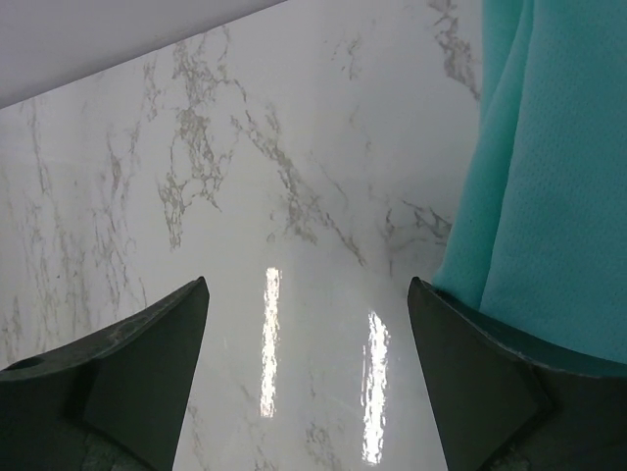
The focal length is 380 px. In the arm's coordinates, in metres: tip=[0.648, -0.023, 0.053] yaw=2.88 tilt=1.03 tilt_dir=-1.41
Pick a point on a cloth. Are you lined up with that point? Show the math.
Cloth: pixel (536, 255)
Spot straight below the gripper: (351, 282)
Gap right in the picture ~ 0.077 m
Gap up in the picture ~ 0.013 m
Picture right, in the arm's axes = (cos(yaw), sin(yaw)) = (cos(2.88), sin(2.88)) = (-0.966, 0.259)
Picture up, in the arm's axes = (-sin(yaw), cos(yaw)) = (-0.259, -0.966)
Move = gap right * picture right + gap up * picture up = 0.077 * (-0.966, 0.259) + 0.013 * (-0.259, -0.966) = (-0.078, 0.007) m
New position = tip + move = (0.648, -0.023) + (-0.078, 0.007) = (0.570, -0.016) m
Distance to move = sqrt((-0.078)**2 + 0.007**2) = 0.078 m
Lined up (within 0.02 m)? 0.078 >= 0.02, so no
